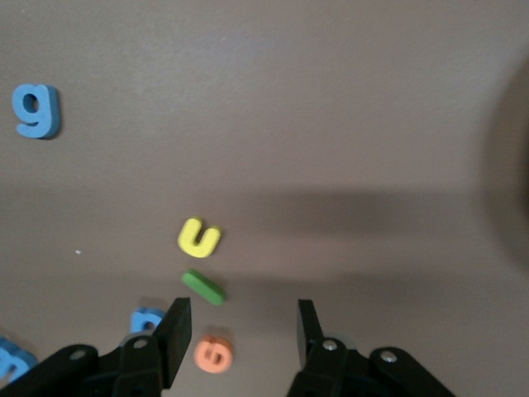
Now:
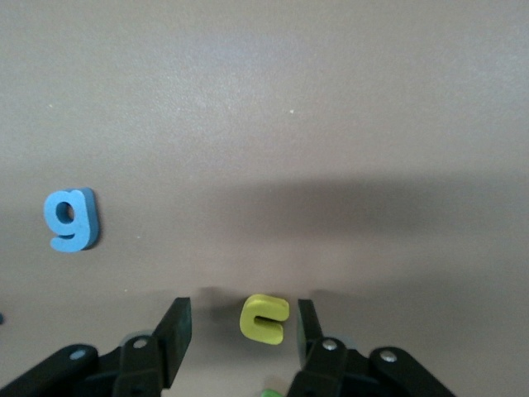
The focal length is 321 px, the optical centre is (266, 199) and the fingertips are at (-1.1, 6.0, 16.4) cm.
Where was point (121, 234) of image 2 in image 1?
[78, 129]
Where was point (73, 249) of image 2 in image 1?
[34, 135]
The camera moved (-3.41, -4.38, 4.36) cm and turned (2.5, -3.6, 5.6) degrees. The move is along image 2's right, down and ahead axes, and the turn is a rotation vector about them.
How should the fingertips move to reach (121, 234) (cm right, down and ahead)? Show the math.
In image 1: (78, 129)
Lens distortion: small
Corrected for the turn = (78, 129) rotated by (-2.5, 3.6, -5.6) degrees = (100, 163)
Disparity in y = 163 − 234 = -71 px
Pixels from centre = 163 − 199 = -36 px
Depth = (focal length × move down − pixels from centre × move ahead) / disparity = (321 × (-4.38) − (-36) × 4.36) / (-71) = (-1405.98 − (-156.96)) / (-71) = -1249.02 / (-71) = 17.6 cm
Right of the camera = (x − centre x) × depth / focal length = (121 − 266) × 17.6 / 321 = -8.0 cm
Down from the camera = (y − centre y) × depth / focal length = (234 − 199) × 17.6 / 321 = 1.9 cm
Offset = (right, down, depth) − fingertips = (-8.0, 1.9, 17.6) − (-1.1, 6.0, 16.4) = (-6.9, -4.1, 1.2) cm
Is that point where the fingertips would close? no
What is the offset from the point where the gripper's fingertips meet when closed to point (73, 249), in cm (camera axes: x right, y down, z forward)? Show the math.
In image 1: (34, 135)
Lens distortion: small
Corrected for the turn = (34, 135) rotated by (-2.5, 3.6, -5.6) degrees = (61, 173)
Disparity in y = 173 − 249 = -76 px
Pixels from centre = 173 − 199 = -26 px
Depth = (focal length × move down − pixels from centre × move ahead) / disparity = (321 × (-4.38) − (-26) × 4.36) / (-76) = (-1405.98 − (-113.36)) / (-76) = -1292.62 / (-76) = 17.0 cm
Right of the camera = (x − centre x) × depth / focal length = (73 − 266) × 17.0 / 321 = -10.2 cm
Down from the camera = (y − centre y) × depth / focal length = (249 − 199) × 17.0 / 321 = 2.6 cm
Offset = (right, down, depth) − fingertips = (-10.2, 2.6, 17.0) − (-1.1, 6.0, 16.4) = (-9.1, -3.4, 0.6) cm
Is that point where the fingertips would close? no
